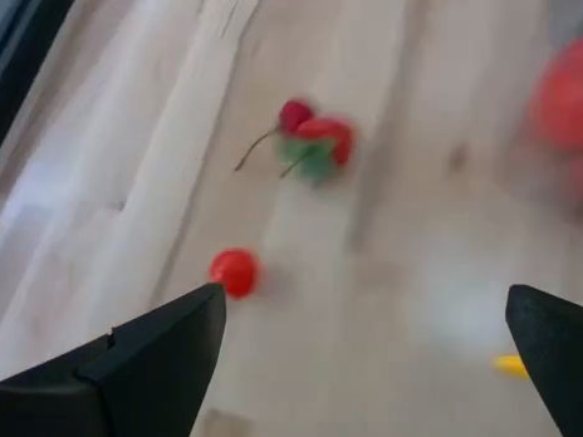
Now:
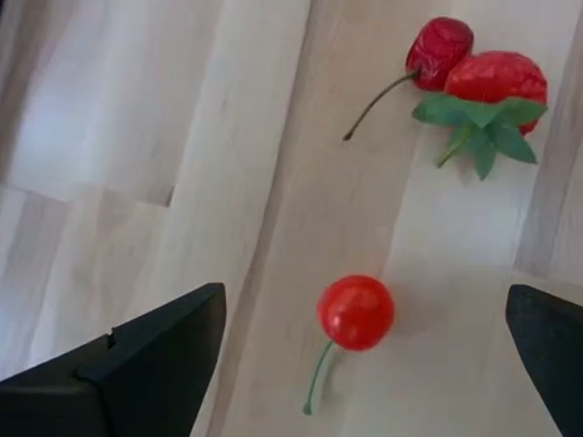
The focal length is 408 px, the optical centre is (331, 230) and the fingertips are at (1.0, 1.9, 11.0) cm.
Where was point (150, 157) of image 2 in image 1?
[112, 181]
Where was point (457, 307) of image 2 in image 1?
[310, 275]
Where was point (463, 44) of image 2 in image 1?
[305, 113]
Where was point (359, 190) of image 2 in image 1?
[244, 201]
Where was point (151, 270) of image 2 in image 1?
[103, 253]
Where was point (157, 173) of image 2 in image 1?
[116, 191]
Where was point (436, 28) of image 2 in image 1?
[291, 104]
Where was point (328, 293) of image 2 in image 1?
[215, 257]
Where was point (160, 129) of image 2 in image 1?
[121, 165]
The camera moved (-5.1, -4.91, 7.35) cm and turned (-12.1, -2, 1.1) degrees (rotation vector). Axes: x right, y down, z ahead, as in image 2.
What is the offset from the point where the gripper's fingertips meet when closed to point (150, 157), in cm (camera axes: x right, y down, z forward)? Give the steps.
In image 1: (112, 181)
Lens distortion: small
With the camera's turn undone = (112, 181) rotated by (12.1, 2, -1.1) degrees = (118, 96)
Shift in y = 96 - 157 = -61 px
Pixels from centre = 96 - 230 = -134 px
Depth = (focal length * move down - pixels from centre * move ahead) / shift = (408 * (-4.91) - (-134) * 7.35) / (-61) = (-2003.28 - (-984.9)) / (-61) = -1018.38 / (-61) = 16.7 cm
Right of the camera = (x - centre x) * depth / focal length = (150 - 331) * 16.7 / 408 = -7.4 cm
Down from the camera = (y - centre y) * depth / focal length = (157 - 230) * 16.7 / 408 = -3.0 cm
From the fingertips = (right, down, depth) - fingertips = (-7.4, -3.0, 16.7) - (1.0, 1.9, 11.0) = (-8.4, -4.9, 5.7) cm
Between the fingers? no
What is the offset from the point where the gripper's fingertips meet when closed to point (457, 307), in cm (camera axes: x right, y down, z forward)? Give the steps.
In image 1: (310, 275)
Lens distortion: small
With the camera's turn undone = (310, 275) rotated by (12.1, 2, -1.1) degrees = (324, 189)
Shift in x = 324 - 457 = -133 px
Pixels from centre = 324 - 331 = -7 px
Depth = (focal length * move right - pixels from centre * move ahead) / shift = (408 * (-5.1) - (-7) * 7.35) / (-133) = (-2080.8 - (-51.45)) / (-133) = -2029.35 / (-133) = 15.3 cm
Right of the camera = (x - centre x) * depth / focal length = (457 - 331) * 15.3 / 408 = 4.7 cm
Down from the camera = (y - centre y) * depth / focal length = (307 - 230) * 15.3 / 408 = 2.9 cm
From the fingertips = (right, down, depth) - fingertips = (4.7, 2.9, 15.3) - (1.0, 1.9, 11.0) = (3.7, 1.0, 4.3) cm
Between the fingers? no
